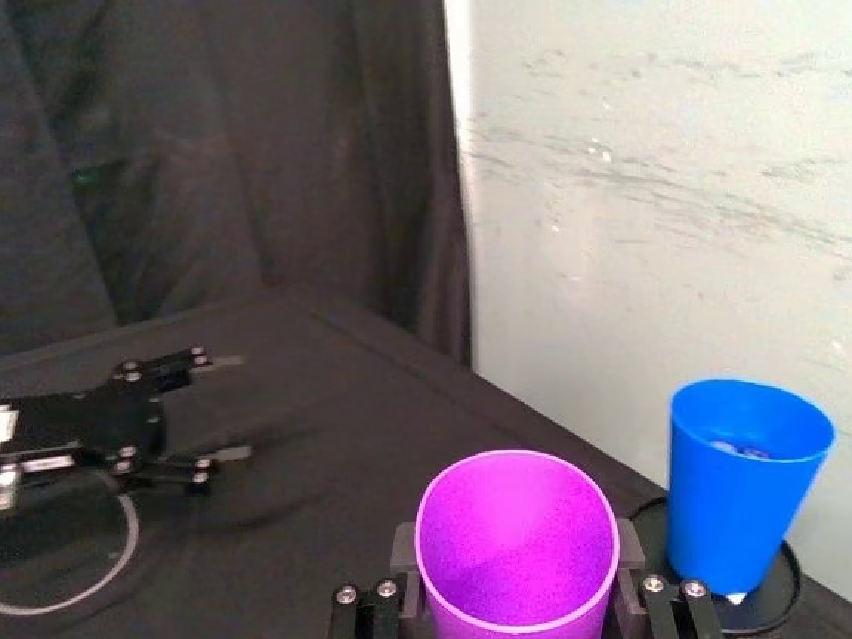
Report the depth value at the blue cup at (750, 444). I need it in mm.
272 millimetres.

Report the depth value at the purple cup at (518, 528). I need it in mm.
172 millimetres.

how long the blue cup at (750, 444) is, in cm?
9 centimetres.

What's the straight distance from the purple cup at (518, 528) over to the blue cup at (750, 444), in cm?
15 centimetres.

